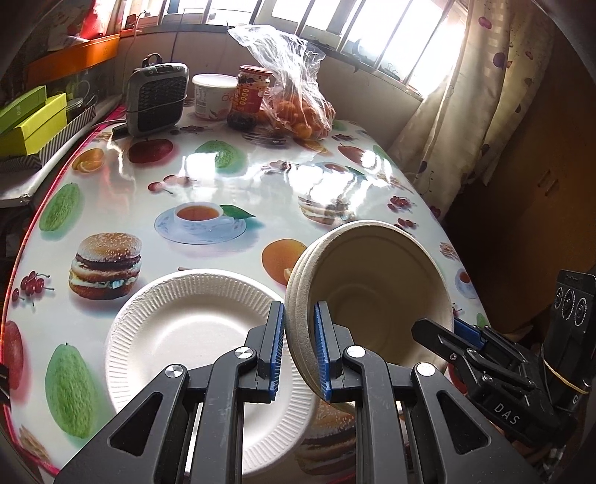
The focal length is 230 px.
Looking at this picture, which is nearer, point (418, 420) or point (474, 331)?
point (418, 420)

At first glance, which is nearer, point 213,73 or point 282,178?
point 282,178

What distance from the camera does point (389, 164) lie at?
0.522 meters

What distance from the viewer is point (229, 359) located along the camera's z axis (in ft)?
0.245

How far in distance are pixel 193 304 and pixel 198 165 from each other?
22.6 cm

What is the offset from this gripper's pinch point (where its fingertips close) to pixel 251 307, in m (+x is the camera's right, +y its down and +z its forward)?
(-0.037, 0.014, 0.056)

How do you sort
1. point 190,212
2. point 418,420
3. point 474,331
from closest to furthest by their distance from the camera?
point 418,420 < point 474,331 < point 190,212

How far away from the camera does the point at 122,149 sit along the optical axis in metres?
0.278

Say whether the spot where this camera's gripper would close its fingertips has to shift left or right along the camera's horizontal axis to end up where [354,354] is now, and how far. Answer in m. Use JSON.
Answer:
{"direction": "right", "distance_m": 0.022}

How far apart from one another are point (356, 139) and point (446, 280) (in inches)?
17.27

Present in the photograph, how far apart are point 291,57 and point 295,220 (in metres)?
0.411

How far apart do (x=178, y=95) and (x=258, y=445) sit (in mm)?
488

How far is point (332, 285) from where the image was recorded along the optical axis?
0.544ft

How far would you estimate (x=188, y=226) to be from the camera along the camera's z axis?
9.48 inches

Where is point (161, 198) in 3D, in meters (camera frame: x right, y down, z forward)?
(-0.171, -0.066, 0.250)

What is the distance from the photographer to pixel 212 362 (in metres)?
0.159

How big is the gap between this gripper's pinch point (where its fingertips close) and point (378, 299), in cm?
8.4

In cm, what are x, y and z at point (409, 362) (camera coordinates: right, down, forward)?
(8.8, 8.7, 14.8)

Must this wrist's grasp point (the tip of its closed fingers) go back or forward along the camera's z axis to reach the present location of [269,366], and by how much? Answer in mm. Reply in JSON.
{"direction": "back", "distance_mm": 57}

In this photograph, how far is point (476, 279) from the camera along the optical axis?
800 mm

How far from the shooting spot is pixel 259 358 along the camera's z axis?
76mm

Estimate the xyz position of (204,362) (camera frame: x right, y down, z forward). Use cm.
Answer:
(-7.4, 9.0, 15.8)

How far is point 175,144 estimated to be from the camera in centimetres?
32.3

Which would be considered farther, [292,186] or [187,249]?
[292,186]

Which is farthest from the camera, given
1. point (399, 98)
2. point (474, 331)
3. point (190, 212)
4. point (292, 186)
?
point (399, 98)

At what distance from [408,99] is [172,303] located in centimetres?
91.2

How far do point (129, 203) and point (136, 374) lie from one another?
0.670 ft
